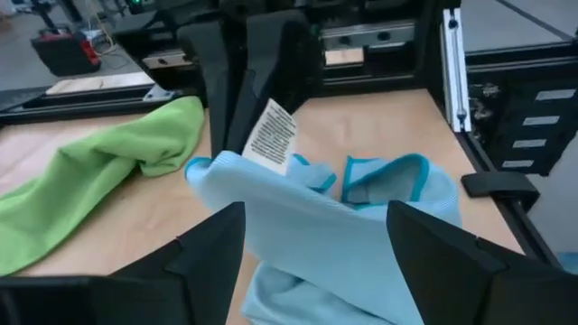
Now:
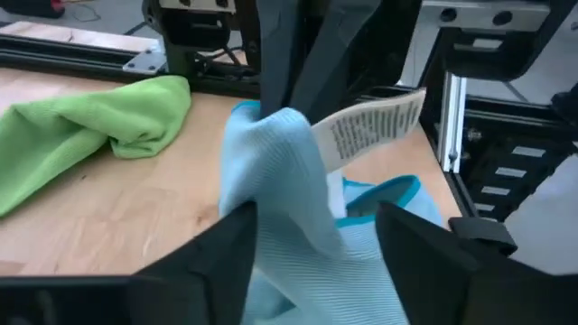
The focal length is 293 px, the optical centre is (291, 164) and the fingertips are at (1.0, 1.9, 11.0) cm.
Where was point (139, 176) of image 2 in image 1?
[167, 189]
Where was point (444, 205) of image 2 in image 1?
[457, 166]
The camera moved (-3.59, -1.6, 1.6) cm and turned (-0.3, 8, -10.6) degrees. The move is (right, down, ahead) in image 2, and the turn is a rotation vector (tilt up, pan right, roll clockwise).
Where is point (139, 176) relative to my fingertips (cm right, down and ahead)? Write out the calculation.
In image 1: (167, 189)
Lens distortion: small
With the camera's turn undone = (167, 189) rotated by (0.3, -8, 10.6) degrees = (113, 160)
Shift in x = 113 − 139 = -26 px
Pixels from centre = 113 − 291 = -178 px
Depth = (focal length × move right − pixels from centre × move ahead) / shift = (293 × (-3.59) − (-178) × 1.6) / (-26) = (-1051.87 − (-284.8)) / (-26) = -767.07 / (-26) = 29.5 cm
Right of the camera = (x − centre x) × depth / focal length = (139 − 291) × 29.5 / 293 = -15.3 cm
Down from the camera = (y − centre y) × depth / focal length = (176 − 164) × 29.5 / 293 = 1.2 cm
From the fingertips = (right, down, depth) − fingertips = (-15.3, 1.2, 29.5) − (1.0, 1.9, 11.0) = (-16.3, -0.7, 18.5) cm
Between the fingers? no
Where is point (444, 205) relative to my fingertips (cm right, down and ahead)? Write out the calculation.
In image 1: (457, 166)
Lens distortion: small
With the camera's turn undone = (457, 166) rotated by (0.3, -8, 10.6) degrees = (404, 189)
Shift in x = 404 − 444 = -40 px
Pixels from centre = 404 − 291 = 113 px
Depth = (focal length × move right − pixels from centre × move ahead) / shift = (293 × (-3.59) − 113 × 1.6) / (-40) = (-1051.87 − 180.8) / (-40) = -1232.67 / (-40) = 30.8 cm
Right of the camera ≈ 16.3 cm
Down from the camera ≈ 4.3 cm
From the fingertips = (right, down, depth) − fingertips = (16.3, 4.3, 30.8) − (1.0, 1.9, 11.0) = (15.3, 2.4, 19.8) cm
Between the fingers? no
